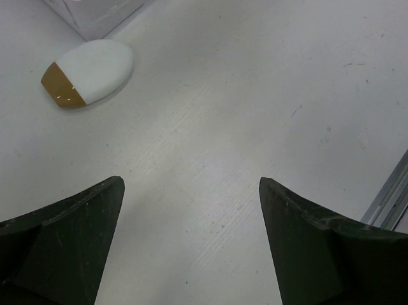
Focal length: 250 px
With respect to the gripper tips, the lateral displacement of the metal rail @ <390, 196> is 0.261 m to the right.
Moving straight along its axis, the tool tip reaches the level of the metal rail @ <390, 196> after 0.087 m.
